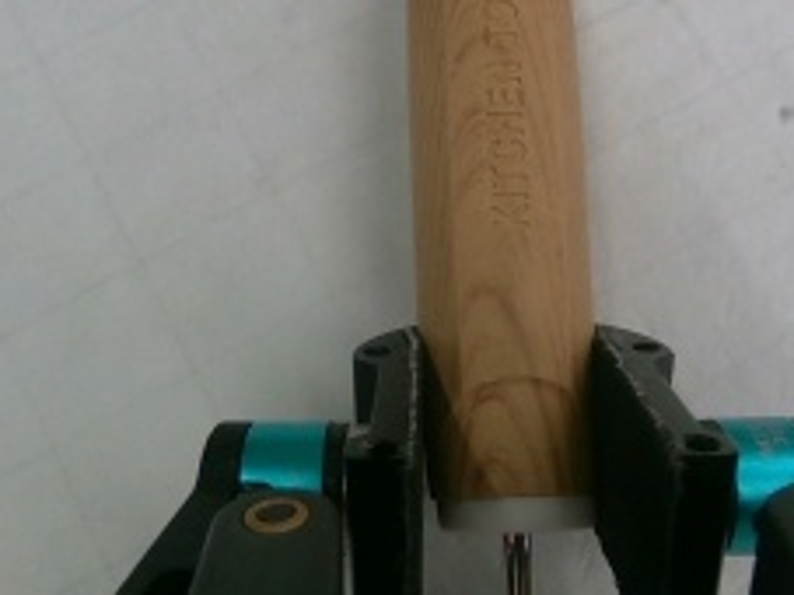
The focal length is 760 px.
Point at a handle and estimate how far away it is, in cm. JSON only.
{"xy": [494, 92], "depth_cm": 9.1}
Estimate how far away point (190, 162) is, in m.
0.121
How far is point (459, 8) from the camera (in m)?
0.096
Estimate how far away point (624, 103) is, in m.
0.121
